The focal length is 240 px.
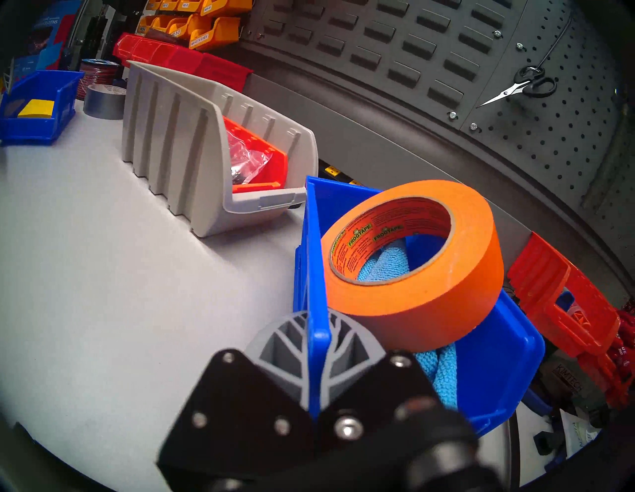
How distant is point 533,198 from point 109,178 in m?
0.576

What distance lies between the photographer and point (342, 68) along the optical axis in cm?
39.4

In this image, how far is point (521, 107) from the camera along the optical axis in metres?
0.285

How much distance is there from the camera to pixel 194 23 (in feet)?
1.423

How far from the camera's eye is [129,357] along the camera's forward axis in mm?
123

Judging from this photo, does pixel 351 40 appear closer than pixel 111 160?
No

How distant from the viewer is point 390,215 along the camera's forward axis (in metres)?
0.185

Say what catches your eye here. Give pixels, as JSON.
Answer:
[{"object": "blue tool box", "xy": [498, 343]}]

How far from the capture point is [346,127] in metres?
0.389

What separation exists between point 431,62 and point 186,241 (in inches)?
16.82

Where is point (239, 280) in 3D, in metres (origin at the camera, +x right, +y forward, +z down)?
(-0.066, 0.215, 0.033)

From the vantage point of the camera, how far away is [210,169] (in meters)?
0.192

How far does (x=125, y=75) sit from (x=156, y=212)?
68.4cm

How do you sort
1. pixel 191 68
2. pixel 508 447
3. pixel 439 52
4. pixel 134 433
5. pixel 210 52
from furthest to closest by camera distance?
pixel 210 52 → pixel 191 68 → pixel 439 52 → pixel 508 447 → pixel 134 433

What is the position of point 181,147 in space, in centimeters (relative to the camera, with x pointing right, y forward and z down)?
(-12.2, 21.0, -8.9)

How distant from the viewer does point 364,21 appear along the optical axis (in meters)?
0.351

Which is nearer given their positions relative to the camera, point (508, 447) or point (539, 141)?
point (508, 447)

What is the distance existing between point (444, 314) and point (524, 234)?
319 millimetres
